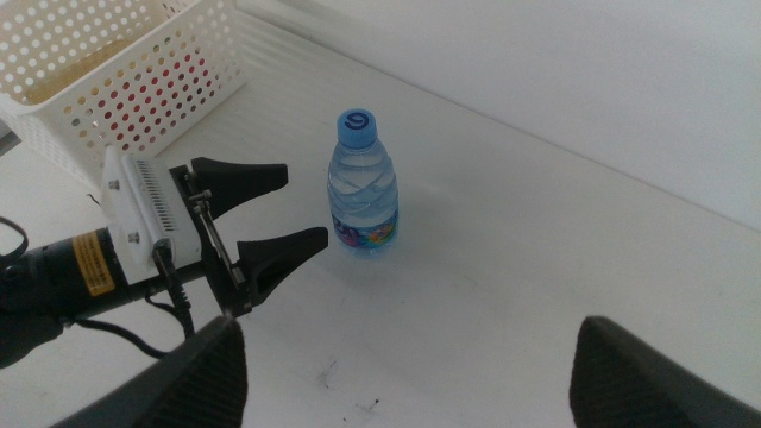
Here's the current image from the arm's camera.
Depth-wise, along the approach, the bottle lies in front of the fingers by 33.4 centimeters.
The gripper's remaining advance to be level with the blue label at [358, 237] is 36.4 centimeters.
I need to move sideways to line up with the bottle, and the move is 2.1 centimeters to the left.
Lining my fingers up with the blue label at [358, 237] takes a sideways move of 2.7 centimeters to the left.
